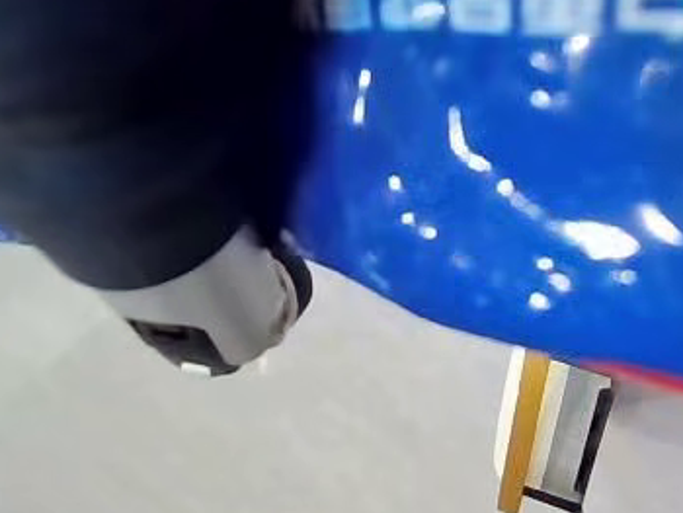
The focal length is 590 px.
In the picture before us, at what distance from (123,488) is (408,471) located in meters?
0.389

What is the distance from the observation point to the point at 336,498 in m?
0.640

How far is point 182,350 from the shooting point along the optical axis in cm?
8.6

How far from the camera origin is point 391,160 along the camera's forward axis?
62 millimetres

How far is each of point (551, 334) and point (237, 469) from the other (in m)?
0.663

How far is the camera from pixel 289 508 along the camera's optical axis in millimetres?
671

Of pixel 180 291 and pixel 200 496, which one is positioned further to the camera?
pixel 200 496

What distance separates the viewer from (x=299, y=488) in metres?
0.652

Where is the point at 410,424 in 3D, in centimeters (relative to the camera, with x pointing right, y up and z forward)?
(6.2, -15.2, 55.8)

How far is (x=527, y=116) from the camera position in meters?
0.055

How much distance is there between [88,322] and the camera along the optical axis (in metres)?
0.634

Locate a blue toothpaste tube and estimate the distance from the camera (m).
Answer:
(623, 55), 0.049 m

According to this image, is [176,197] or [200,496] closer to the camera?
[176,197]

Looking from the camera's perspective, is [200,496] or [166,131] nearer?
[166,131]

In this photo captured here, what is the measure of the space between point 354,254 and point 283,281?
0.060 ft

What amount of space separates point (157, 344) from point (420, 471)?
0.538 m

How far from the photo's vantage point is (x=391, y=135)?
61 mm

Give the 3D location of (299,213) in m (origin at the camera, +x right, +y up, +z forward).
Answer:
(-0.005, 0.005, 0.072)
